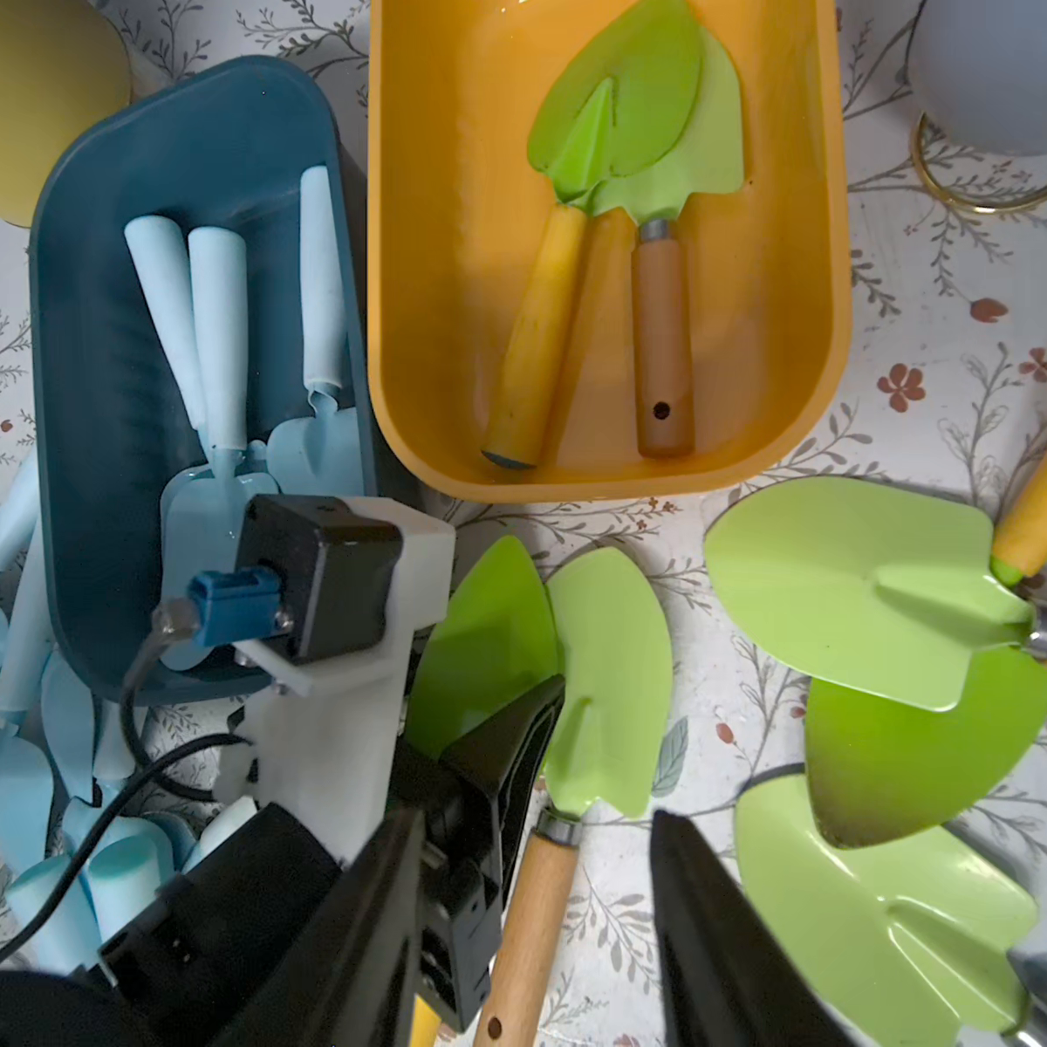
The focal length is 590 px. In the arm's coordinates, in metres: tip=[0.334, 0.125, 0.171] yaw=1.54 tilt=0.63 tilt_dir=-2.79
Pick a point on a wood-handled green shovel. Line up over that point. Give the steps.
Wood-handled green shovel: at (612, 669)
Spot straight below the gripper: (645, 692)
Error right in the picture ≈ -0.013 m
Error up in the picture ≈ 0.009 m
Picture right, in the arm's axes = (cos(yaw), sin(yaw)) = (cos(1.54), sin(1.54)) = (0.031, 1.000)
Picture up, in the arm's axes = (-sin(yaw), cos(yaw)) = (-1.000, 0.031)
Move = error right × picture right + error up × picture up = -0.013 × (0.031, 1.000) + 0.009 × (-1.000, 0.031) = (-0.009, -0.013) m
New position = tip + move = (0.334, 0.125) + (-0.009, -0.013) = (0.325, 0.112) m
Distance to move = √((-0.009)² + (-0.013)²) = 0.016 m
Already lined up (within 0.02 m)? 0.016 < 0.02, so yes
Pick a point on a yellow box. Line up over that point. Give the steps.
Yellow box: at (833, 344)
Spot straight below the gripper: (645, 692)
Error right in the picture ≈ 0.064 m
Error up in the picture ≈ 0.109 m
Picture right, in the arm's axes = (cos(yaw), sin(yaw)) = (cos(1.54), sin(1.54)) = (0.031, 1.000)
Picture up, in the arm's axes = (-sin(yaw), cos(yaw)) = (-1.000, 0.031)
Move = error right × picture right + error up × picture up = 0.064 × (0.031, 1.000) + 0.109 × (-1.000, 0.031) = (-0.107, 0.067) m
New position = tip + move = (0.334, 0.125) + (-0.107, 0.067) = (0.227, 0.192) m
Distance to move = √((-0.107)² + 0.067²) = 0.126 m
Already lined up (within 0.02 m)? 0.126 ≥ 0.02, so no
